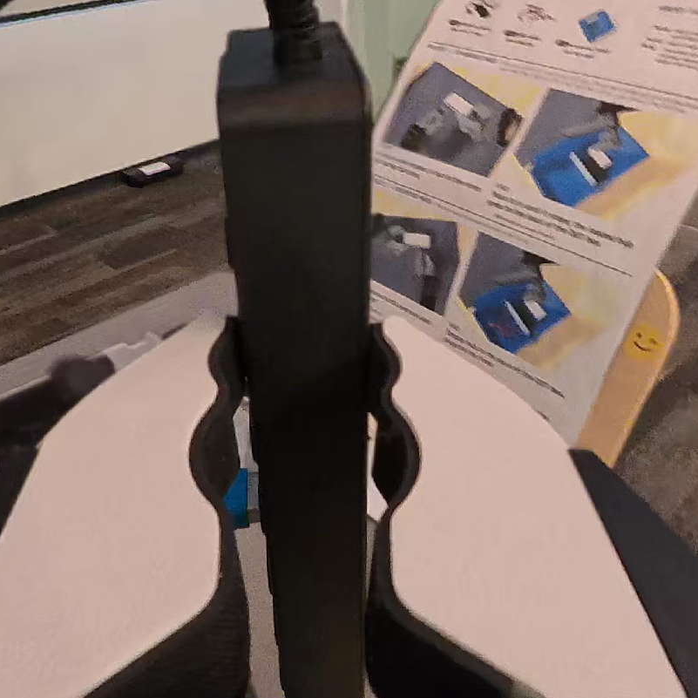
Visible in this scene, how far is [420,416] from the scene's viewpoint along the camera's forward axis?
0.100m

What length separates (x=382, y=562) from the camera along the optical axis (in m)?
0.077

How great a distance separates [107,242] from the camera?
9.356 ft

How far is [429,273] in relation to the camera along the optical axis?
1.991ft

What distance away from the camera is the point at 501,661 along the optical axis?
6.7cm

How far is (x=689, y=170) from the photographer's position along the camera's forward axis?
0.478 metres

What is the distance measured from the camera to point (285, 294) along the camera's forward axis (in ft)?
0.366

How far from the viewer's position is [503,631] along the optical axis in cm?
7.1

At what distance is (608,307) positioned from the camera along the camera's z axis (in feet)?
1.653
